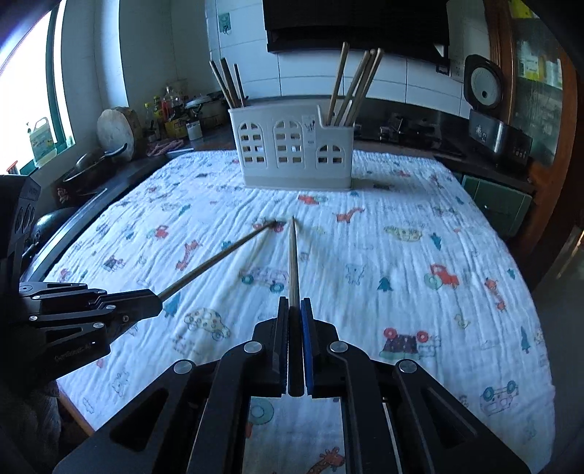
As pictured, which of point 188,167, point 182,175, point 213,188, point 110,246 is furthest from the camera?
point 188,167

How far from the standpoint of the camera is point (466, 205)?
0.312m

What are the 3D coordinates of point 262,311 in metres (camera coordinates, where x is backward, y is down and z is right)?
(-0.194, 0.056, -0.025)

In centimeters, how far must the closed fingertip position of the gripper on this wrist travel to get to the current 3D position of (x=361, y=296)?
9.4

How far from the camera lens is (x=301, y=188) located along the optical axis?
1.177 ft

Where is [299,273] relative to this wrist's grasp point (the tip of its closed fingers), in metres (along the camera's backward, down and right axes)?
(-0.095, -0.012, 0.008)

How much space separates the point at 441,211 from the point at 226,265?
32.4 centimetres

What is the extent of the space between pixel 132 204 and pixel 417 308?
53.3 cm

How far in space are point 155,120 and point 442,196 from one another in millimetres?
1184

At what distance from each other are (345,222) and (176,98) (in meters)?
1.056

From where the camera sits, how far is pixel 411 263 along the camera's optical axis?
0.221 metres

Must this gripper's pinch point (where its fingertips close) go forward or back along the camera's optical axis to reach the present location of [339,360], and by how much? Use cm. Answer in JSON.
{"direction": "back", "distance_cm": 5.8}

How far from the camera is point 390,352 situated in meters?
0.153

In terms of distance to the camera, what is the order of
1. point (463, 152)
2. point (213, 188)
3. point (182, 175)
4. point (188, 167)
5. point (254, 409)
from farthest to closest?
point (463, 152) → point (188, 167) → point (182, 175) → point (213, 188) → point (254, 409)

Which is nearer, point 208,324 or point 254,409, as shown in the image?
point 254,409

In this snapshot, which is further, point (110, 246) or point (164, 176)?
point (164, 176)

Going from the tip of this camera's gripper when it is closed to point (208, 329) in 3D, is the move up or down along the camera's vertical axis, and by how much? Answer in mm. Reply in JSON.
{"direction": "down", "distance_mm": 35}

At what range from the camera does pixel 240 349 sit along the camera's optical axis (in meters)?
0.074

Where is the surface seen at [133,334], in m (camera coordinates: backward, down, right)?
(-0.174, 0.087, -0.159)

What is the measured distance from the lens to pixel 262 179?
0.367 meters

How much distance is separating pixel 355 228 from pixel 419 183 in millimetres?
220

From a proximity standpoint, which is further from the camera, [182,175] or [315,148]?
[182,175]

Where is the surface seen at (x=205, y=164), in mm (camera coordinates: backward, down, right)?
(-521, -215, -219)

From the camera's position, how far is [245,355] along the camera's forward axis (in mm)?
71

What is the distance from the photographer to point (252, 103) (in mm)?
1035

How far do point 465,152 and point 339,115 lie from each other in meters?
0.742

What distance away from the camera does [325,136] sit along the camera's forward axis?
0.296 meters
